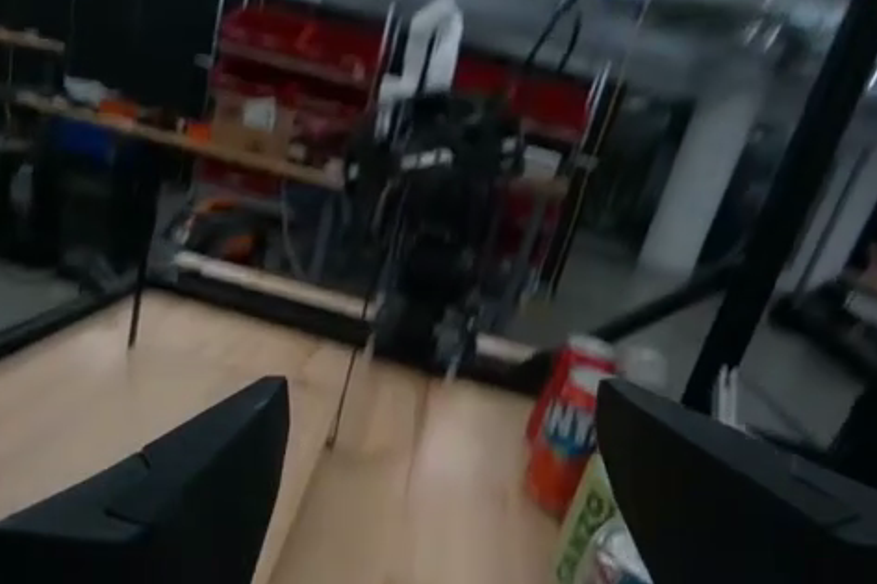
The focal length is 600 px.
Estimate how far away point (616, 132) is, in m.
4.16
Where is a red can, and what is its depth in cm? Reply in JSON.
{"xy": [564, 445], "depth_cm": 51.3}
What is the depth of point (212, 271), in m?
0.88
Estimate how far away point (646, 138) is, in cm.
416.1
